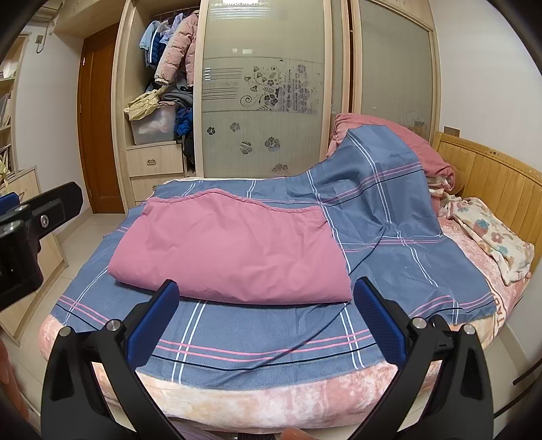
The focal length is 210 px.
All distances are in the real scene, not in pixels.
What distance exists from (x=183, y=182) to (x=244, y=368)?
101.2cm

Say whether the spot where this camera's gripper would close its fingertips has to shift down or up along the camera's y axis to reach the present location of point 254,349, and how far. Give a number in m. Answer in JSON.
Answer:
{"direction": "down", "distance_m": 0.182}

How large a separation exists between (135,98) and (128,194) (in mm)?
733

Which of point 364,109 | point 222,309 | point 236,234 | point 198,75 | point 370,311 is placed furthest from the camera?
point 364,109

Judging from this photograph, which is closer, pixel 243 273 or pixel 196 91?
pixel 243 273

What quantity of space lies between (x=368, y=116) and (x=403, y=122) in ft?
1.744

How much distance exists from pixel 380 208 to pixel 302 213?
405 mm

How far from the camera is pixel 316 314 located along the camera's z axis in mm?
380

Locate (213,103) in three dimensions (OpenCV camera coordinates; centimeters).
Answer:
(-31.8, -69.7, 105.2)

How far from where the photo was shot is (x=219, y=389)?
24.5 centimetres

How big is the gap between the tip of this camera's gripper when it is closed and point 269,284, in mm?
273

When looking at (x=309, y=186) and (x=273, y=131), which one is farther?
(x=273, y=131)

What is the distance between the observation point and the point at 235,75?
3.240 feet

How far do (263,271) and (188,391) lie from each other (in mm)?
272

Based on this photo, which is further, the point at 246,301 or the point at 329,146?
the point at 329,146

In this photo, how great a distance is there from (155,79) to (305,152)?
3.511 ft

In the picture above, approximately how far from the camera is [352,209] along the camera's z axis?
815mm

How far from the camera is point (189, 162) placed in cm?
129.5

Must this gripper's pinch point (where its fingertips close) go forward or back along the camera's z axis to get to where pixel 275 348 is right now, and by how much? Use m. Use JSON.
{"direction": "forward", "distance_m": 0.183}

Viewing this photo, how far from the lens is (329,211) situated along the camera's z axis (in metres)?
0.823

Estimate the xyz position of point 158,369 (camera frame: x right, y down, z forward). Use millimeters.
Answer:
(-185, 249, 250)

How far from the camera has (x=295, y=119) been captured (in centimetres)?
115.7

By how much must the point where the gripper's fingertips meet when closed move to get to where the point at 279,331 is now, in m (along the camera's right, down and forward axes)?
(0.021, 0.164, 0.217)

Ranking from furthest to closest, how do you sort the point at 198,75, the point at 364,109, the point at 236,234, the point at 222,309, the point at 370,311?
1. the point at 364,109
2. the point at 198,75
3. the point at 236,234
4. the point at 222,309
5. the point at 370,311

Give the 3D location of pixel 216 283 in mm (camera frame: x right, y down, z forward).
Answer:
(-97, 118, 376)

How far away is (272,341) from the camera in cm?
32.5

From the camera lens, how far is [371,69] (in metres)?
0.985
